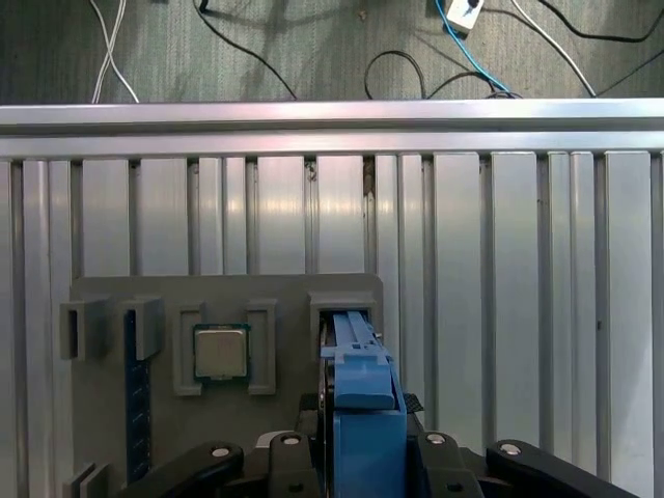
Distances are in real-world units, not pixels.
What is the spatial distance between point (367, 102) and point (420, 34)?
1006 mm

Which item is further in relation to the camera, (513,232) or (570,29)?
(570,29)

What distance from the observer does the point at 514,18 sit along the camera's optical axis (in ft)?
3.706

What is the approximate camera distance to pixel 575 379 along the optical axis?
0.929 feet

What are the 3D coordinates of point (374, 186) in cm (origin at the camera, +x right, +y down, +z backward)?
(3.1, -4.7, -28.4)

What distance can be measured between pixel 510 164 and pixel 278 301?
0.602ft

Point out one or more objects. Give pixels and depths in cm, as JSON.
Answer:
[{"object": "holder", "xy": [281, 297], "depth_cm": 26.9}, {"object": "blue memory stick", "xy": [131, 405], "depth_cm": 24.8}, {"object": "square CPU chip", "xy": [220, 351], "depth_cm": 25.8}]

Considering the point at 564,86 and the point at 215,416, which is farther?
the point at 564,86

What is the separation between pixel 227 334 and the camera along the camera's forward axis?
258 millimetres

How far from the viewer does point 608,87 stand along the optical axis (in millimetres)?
1138

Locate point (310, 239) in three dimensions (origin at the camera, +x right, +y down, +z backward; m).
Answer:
(-0.013, -0.010, -0.282)

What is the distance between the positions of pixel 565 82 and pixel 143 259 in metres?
1.258

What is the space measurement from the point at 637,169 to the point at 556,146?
0.196ft

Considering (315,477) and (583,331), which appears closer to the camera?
(315,477)

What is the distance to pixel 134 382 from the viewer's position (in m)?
0.253

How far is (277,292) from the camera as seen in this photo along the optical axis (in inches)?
10.62

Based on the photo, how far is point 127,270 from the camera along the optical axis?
0.913 ft

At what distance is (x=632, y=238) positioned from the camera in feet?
0.928
